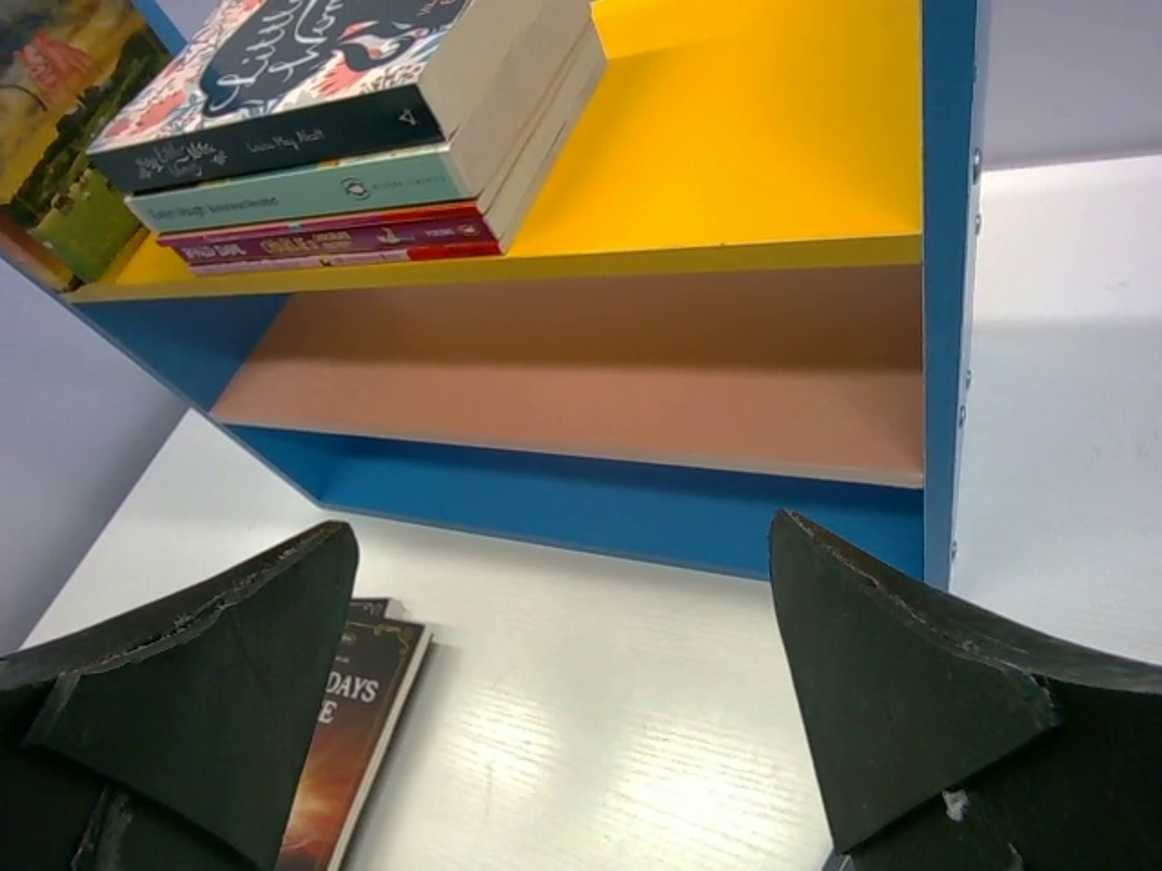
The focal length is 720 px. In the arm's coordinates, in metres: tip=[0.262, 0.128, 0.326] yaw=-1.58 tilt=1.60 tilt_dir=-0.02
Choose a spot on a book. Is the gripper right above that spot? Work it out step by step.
Book: at (284, 82)
Spot straight below the gripper: (799, 847)
Error right in the image ≈ -0.094 m
Error up in the image ≈ 0.195 m
Image right, in the arm's axes = (cos(yaw), sin(yaw)) = (cos(-1.58), sin(-1.58)) = (-0.009, -1.000)
Image up, in the arm's axes = (-sin(yaw), cos(yaw)) = (1.000, -0.009)
Move = error right · image right + error up · image up = -0.094 · (-0.009, -1.000) + 0.195 · (1.000, -0.009) = (0.196, 0.092) m
New position = tip + move = (0.262, 0.128) + (0.196, 0.092) = (0.458, 0.220) m
Distance to move = √(0.196² + 0.092²) = 0.217 m
Lined up (within 0.02 m)? 0.217 ≥ 0.02, so no
